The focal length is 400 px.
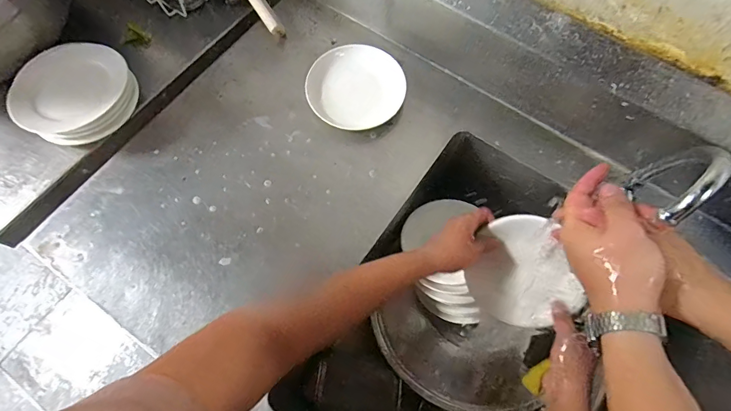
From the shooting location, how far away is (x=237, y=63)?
642 millimetres

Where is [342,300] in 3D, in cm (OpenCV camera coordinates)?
(-2.3, 9.4, 39.4)

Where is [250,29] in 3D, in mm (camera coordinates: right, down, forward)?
(-193, -295, 666)

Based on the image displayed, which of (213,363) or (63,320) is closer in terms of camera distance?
(213,363)

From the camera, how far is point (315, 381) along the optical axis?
23.42 inches

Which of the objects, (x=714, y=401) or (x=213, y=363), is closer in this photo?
(x=213, y=363)

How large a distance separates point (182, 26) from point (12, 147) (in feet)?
1.060

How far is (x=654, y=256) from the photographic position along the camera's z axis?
12.83 inches

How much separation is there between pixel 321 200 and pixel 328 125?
120 millimetres

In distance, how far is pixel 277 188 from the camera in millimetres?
554

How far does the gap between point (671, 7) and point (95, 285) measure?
742mm

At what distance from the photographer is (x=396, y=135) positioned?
59.0 cm

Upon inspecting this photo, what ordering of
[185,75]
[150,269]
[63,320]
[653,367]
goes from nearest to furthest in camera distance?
[653,367] < [150,269] < [185,75] < [63,320]

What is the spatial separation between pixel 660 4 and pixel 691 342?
45.4 centimetres

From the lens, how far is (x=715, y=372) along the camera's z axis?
1.717 ft

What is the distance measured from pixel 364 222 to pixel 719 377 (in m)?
0.502

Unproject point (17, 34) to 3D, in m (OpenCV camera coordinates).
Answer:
(-0.489, -0.241, 0.559)

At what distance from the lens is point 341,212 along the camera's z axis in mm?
545

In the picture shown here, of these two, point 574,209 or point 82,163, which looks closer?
point 574,209

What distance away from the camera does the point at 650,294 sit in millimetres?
326

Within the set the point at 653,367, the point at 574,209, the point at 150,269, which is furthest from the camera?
the point at 150,269

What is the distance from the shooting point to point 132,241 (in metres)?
0.519

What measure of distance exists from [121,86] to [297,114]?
240 mm
